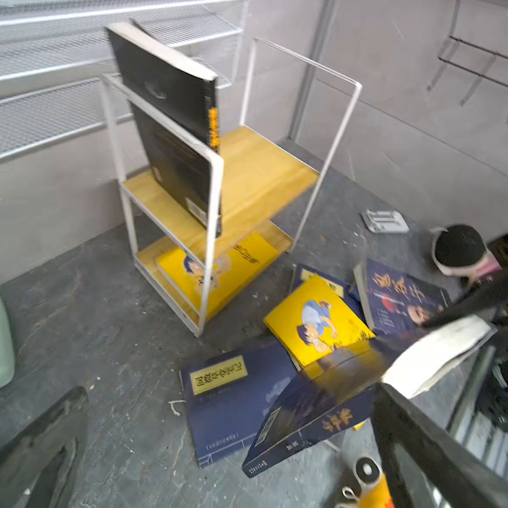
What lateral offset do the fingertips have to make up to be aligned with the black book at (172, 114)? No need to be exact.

left: 0.05 m

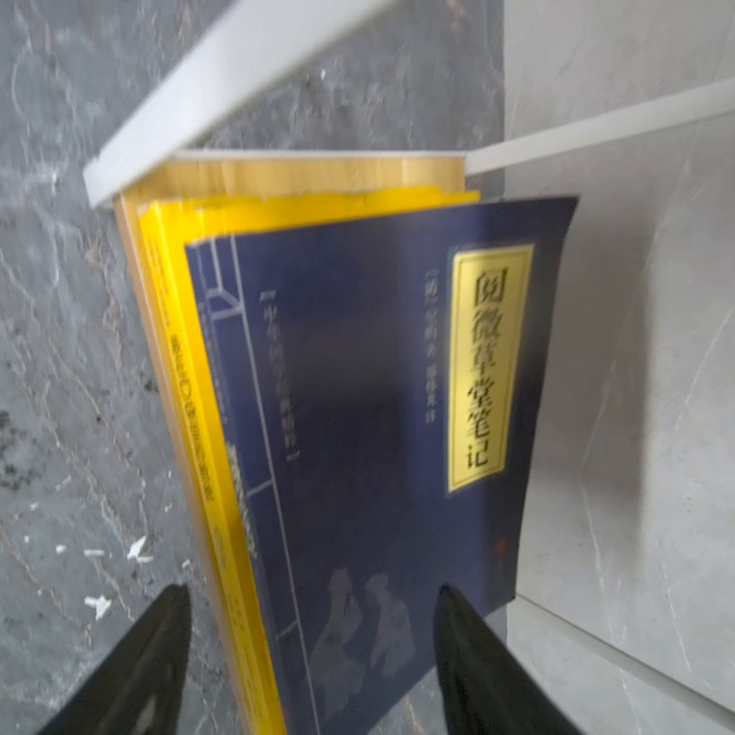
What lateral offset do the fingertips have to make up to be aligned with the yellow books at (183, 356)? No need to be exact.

left: 0.04 m

